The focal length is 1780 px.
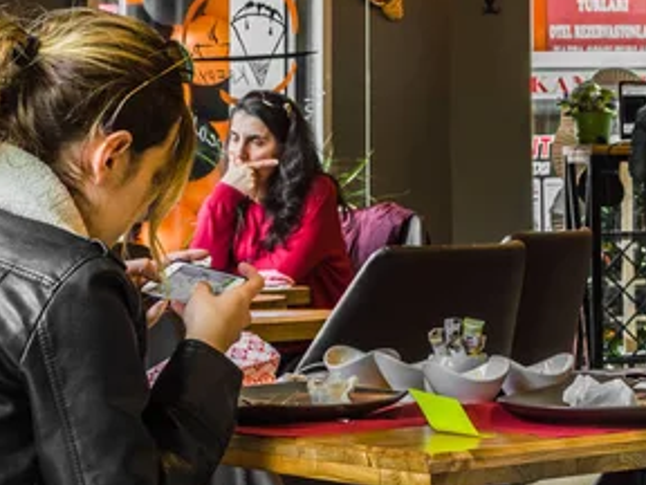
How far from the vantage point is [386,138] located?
8885 millimetres

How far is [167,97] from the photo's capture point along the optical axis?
2082 millimetres

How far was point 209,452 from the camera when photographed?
6.46 feet

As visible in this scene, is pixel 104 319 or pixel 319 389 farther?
pixel 319 389

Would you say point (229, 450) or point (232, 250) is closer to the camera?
point (229, 450)

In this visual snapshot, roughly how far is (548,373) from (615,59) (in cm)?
865

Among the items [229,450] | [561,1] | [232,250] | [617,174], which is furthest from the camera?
[561,1]

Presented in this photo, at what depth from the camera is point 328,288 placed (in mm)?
5265

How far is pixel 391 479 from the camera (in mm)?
1913

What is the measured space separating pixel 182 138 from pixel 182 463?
0.42m

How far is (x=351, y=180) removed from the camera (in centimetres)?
806

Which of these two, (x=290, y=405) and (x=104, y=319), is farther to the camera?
(x=290, y=405)

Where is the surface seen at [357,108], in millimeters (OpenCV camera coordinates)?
(168, -648, 8639)

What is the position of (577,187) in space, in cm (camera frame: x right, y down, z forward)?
(129, -28, 893)

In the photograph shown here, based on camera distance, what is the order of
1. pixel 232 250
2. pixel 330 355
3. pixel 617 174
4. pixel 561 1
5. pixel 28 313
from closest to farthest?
pixel 28 313 < pixel 330 355 < pixel 232 250 < pixel 617 174 < pixel 561 1

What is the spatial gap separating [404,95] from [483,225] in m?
0.93

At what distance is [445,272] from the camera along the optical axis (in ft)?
11.9

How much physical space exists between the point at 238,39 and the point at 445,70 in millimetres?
1734

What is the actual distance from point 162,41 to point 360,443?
20.6 inches

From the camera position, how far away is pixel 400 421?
2.30m

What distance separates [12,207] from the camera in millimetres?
1899

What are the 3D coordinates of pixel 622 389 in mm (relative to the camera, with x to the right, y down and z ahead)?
(381, 188, 2257)

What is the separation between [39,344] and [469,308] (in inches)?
78.0
